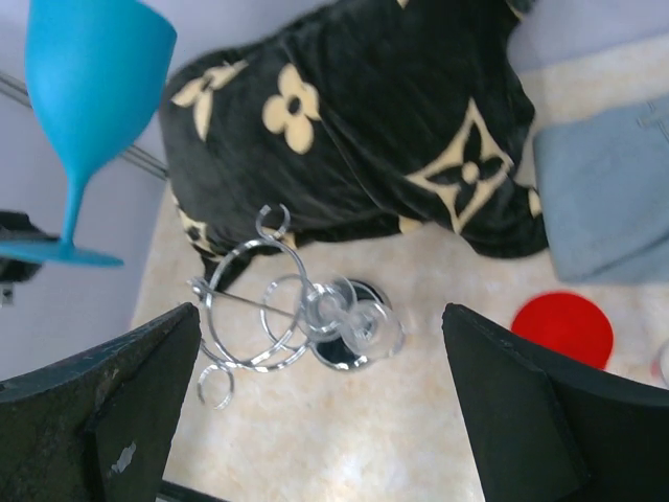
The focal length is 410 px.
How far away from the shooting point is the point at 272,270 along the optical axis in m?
0.778

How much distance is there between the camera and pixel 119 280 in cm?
99.7

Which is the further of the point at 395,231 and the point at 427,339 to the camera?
the point at 395,231

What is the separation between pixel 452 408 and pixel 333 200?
33.3cm

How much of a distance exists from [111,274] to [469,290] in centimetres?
83.3

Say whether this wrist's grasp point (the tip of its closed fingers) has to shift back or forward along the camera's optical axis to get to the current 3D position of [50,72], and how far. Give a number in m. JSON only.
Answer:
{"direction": "forward", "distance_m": 0.089}

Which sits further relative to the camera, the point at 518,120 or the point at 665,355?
the point at 518,120

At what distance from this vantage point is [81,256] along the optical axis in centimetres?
26.0

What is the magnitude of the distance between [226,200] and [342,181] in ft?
0.674

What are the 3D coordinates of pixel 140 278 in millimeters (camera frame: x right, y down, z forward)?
(-494, 62, 1039)

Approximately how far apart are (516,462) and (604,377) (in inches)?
1.11

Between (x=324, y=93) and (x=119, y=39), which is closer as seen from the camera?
(x=119, y=39)

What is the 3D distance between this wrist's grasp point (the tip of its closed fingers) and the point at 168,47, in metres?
0.228

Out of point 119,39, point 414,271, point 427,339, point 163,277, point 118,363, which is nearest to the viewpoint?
point 118,363

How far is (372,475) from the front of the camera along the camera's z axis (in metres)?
0.568

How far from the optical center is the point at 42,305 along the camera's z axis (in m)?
0.849

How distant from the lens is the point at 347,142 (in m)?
0.524

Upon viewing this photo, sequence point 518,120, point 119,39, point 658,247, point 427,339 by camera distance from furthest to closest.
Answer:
point 427,339 → point 518,120 → point 658,247 → point 119,39

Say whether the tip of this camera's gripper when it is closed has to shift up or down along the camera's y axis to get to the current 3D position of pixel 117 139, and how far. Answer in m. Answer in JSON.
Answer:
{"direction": "up", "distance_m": 0.095}

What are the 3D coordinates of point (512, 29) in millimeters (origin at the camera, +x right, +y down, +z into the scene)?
(229, -288, 519)

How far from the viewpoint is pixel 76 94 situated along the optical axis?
243mm

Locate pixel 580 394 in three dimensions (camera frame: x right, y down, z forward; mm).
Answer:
(43, 24, 70)

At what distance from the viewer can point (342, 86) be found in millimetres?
508

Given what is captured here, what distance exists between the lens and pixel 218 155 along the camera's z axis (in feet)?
2.064

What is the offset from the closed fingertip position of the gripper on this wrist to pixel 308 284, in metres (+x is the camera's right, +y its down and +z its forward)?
(-0.023, 0.012, 0.278)

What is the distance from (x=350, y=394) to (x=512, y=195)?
371 mm

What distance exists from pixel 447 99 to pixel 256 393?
1.809 feet
